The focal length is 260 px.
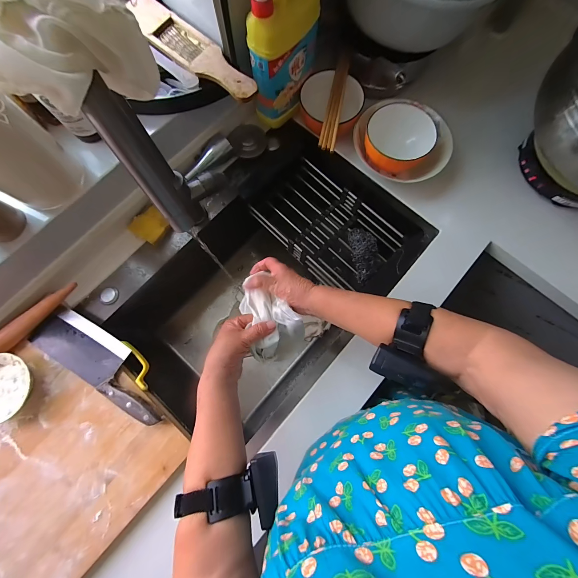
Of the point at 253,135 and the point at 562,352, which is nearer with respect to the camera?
the point at 253,135

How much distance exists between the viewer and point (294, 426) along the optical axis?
1.687ft

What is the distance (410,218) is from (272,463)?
20.86 inches

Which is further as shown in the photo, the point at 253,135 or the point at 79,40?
the point at 253,135

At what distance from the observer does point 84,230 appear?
0.493m

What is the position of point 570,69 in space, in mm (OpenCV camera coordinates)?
(439, -343, 404)

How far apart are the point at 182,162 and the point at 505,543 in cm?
67.1

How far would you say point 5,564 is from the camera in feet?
1.341

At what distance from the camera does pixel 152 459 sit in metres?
0.439

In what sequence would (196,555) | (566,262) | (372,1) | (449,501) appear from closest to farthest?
(449,501)
(196,555)
(372,1)
(566,262)

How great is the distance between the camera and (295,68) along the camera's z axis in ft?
1.629

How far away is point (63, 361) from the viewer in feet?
1.541

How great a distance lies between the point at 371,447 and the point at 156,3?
30.48 inches

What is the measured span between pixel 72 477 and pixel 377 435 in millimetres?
510

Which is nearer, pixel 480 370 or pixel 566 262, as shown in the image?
pixel 480 370

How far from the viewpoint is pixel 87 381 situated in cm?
45.6

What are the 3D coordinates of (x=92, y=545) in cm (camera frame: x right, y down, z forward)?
(-31.3, 41.0, 41.3)

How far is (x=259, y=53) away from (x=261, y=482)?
645 mm

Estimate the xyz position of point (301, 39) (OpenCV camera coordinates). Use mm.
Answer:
(21, -438, 455)

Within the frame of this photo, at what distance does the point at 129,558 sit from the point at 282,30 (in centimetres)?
125.3

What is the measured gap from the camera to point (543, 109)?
465 millimetres

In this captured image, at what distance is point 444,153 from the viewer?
53.4cm

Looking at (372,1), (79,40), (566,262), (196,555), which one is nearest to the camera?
(79,40)
